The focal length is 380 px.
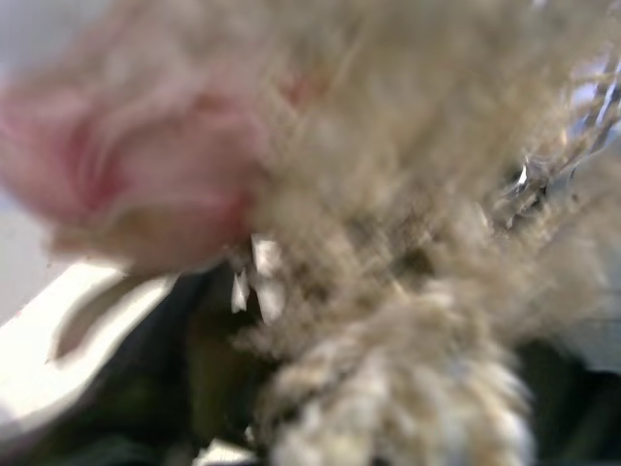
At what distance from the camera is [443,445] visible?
0.173 feet

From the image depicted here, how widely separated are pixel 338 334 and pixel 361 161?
3.0 centimetres

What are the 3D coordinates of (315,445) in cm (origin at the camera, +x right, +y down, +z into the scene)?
(0.1, 3.0, 5.5)

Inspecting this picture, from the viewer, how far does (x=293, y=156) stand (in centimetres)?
6.9

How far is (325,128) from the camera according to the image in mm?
68

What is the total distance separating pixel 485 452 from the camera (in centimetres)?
5.2

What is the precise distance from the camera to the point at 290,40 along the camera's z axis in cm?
6.5

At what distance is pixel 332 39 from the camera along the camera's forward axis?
64 millimetres

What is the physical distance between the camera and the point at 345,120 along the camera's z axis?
6.7 cm

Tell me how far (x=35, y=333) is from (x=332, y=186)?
1.408 ft

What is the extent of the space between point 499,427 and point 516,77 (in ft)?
0.175

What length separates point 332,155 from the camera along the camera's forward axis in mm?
68

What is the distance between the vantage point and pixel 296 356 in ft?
0.211

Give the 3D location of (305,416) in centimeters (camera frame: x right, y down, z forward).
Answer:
(-0.1, 2.8, 5.8)

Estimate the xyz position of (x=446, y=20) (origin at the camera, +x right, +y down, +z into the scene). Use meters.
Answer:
(0.022, -0.034, 0.060)

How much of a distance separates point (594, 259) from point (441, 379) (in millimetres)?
33
